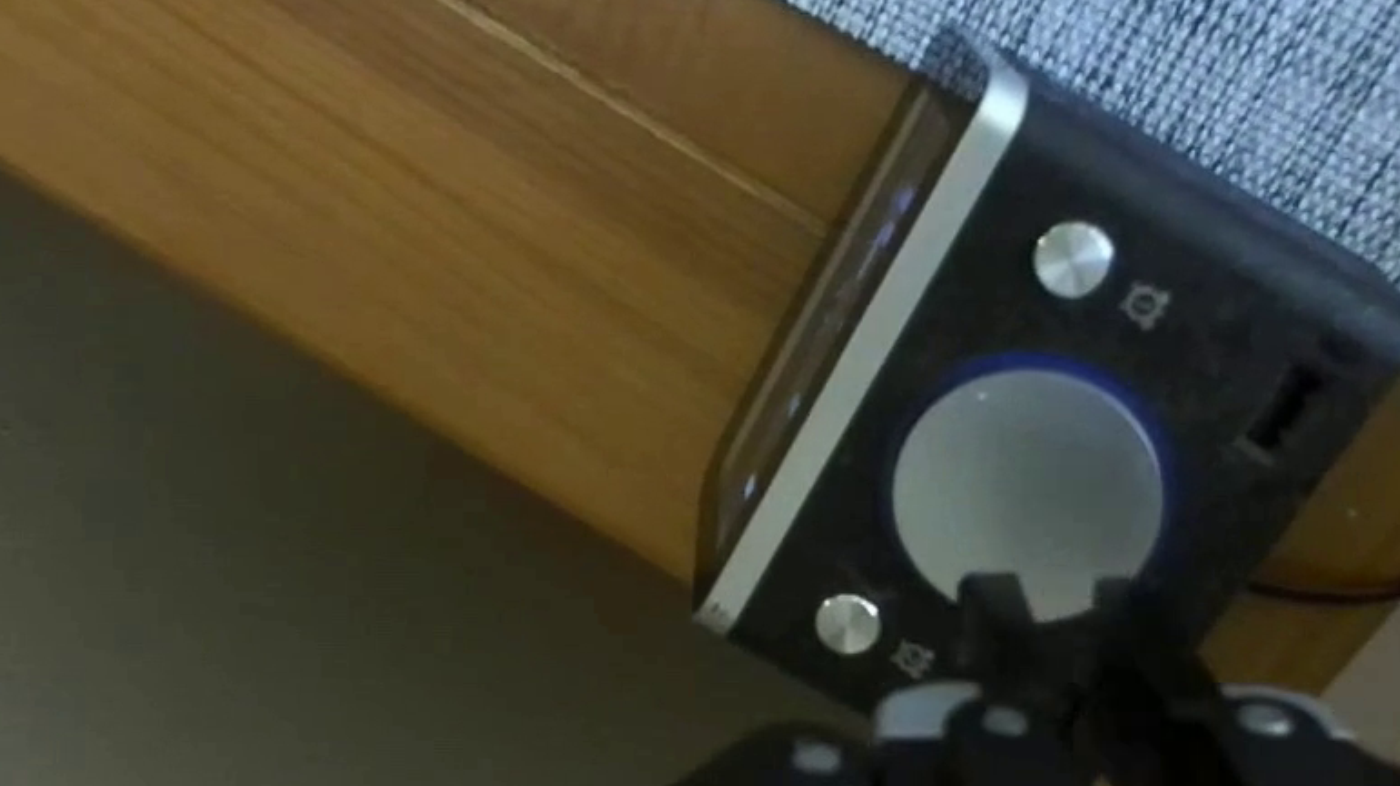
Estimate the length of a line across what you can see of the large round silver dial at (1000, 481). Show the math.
Real span ≈ 3.7 cm
Edges: (898, 457), (1161, 520)
Apparent span = √((1161 − 898)² + (520 − 457)²) = 270 px
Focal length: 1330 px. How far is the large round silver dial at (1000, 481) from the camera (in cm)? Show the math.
Depth = focal length × real span ÷ apparent span = 1330 × 3.7 ÷ 270 = 18.2 cm
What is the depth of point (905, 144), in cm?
21.1
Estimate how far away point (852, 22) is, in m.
0.235
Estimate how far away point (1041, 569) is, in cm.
18.9
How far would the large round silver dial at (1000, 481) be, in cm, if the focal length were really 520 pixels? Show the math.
Depth = focal length × real span ÷ apparent span = 520 × 3.7 ÷ 270 = 7.1 cm
